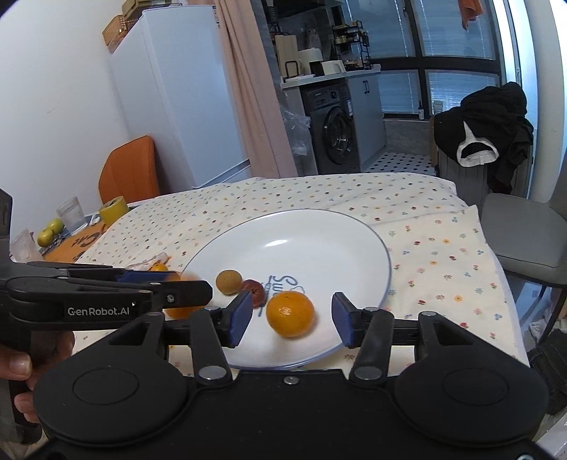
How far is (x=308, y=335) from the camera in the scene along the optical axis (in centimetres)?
20.5

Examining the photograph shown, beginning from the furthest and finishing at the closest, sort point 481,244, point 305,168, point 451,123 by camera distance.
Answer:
point 305,168 → point 451,123 → point 481,244

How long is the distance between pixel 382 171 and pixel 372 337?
229.7 centimetres

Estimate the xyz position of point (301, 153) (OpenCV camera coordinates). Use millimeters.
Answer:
(61, -478, 1513)

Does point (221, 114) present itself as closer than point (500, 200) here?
No

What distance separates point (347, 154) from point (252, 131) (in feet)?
3.17

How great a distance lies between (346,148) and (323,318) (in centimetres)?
188.0

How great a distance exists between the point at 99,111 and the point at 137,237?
1.15 meters

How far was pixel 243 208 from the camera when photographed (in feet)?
1.40

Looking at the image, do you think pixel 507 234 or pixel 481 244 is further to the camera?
pixel 507 234

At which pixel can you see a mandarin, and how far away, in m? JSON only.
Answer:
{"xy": [290, 313], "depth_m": 0.196}

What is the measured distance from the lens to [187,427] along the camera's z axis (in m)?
0.04

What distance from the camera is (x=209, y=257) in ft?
0.95

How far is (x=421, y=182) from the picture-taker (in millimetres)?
390

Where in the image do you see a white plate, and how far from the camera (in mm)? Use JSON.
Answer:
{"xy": [318, 244], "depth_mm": 288}

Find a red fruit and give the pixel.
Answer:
[254, 287]

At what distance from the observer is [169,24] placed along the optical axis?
2.449ft

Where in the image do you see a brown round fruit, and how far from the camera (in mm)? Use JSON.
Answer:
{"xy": [228, 282], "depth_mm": 256}

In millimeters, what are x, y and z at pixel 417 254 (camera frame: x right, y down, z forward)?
(132, 21, 255)

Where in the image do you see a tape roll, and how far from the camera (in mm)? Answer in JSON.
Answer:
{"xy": [114, 209], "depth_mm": 550}

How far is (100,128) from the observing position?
1064mm

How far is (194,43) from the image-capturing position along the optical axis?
2.849 ft

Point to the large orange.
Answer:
(181, 310)
